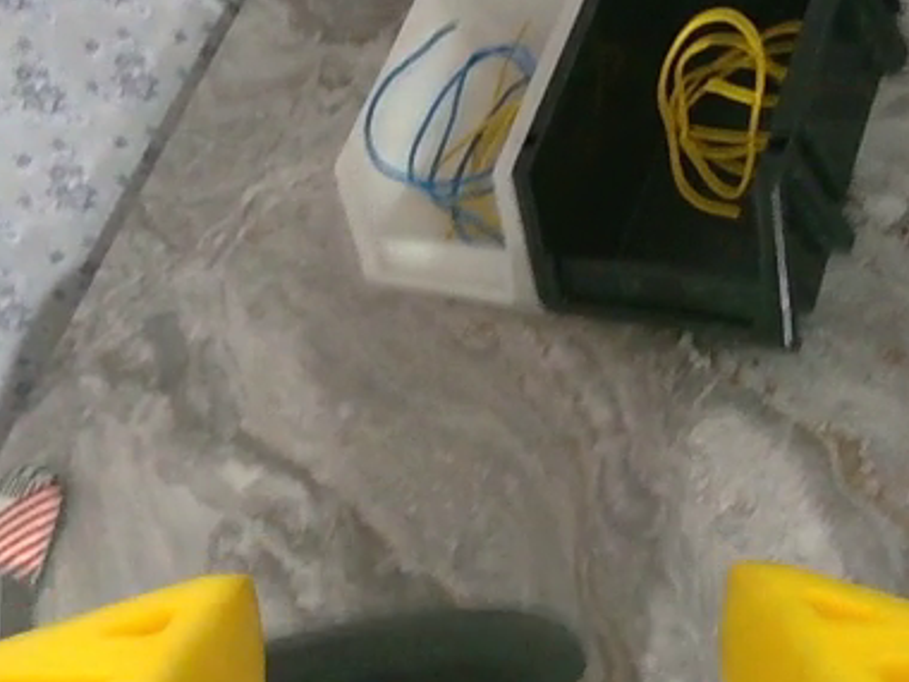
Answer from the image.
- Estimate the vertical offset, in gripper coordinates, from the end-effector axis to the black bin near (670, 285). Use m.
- down by 0.095 m
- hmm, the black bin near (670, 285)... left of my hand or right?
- right
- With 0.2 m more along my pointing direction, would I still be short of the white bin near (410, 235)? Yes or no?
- yes
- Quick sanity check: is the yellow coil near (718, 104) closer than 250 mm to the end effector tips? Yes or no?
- no
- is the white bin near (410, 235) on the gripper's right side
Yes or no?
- no
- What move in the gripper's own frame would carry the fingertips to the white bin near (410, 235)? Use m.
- left by 0.038 m; down by 0.131 m; forward by 0.392 m
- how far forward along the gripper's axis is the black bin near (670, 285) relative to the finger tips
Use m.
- 0.260 m
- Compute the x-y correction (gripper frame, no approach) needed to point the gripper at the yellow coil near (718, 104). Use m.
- right by 0.112 m; down by 0.049 m
